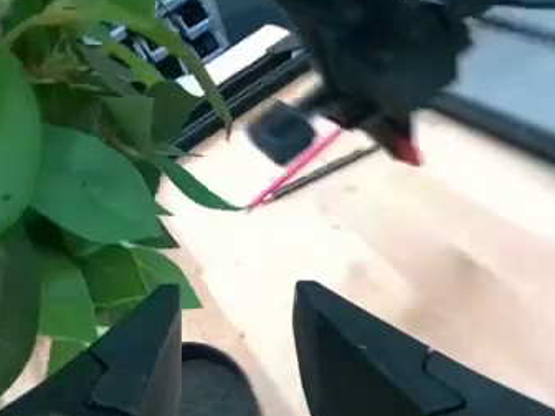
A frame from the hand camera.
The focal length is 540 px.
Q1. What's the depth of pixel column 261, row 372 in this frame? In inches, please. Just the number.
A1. 17.3

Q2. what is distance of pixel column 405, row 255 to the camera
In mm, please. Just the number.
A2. 481

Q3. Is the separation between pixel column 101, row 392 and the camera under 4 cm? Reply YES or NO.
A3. NO

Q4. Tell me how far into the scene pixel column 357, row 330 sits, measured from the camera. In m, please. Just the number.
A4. 0.084

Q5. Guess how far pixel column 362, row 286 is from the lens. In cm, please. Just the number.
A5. 47.1

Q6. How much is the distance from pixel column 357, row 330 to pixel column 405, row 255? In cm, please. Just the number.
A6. 40.8

